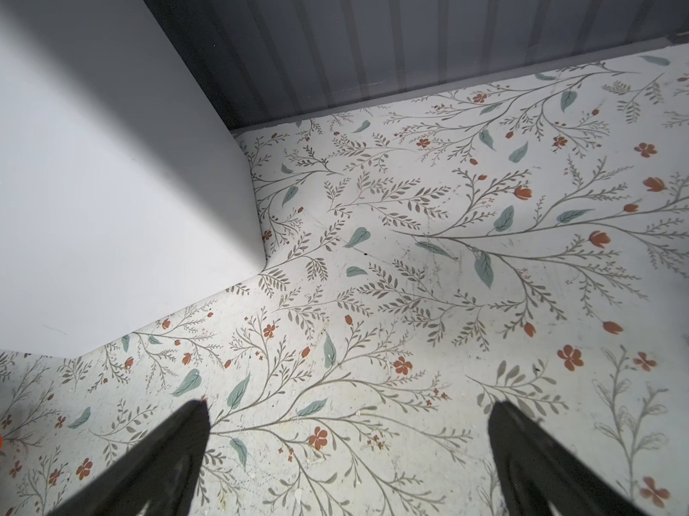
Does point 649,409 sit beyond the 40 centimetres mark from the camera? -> nope
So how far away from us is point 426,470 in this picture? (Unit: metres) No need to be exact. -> 0.22 metres, roughly.
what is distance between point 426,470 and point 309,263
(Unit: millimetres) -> Looks like 204 millimetres.
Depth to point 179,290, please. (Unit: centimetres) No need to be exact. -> About 31 centimetres from the camera.
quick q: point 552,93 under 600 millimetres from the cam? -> yep
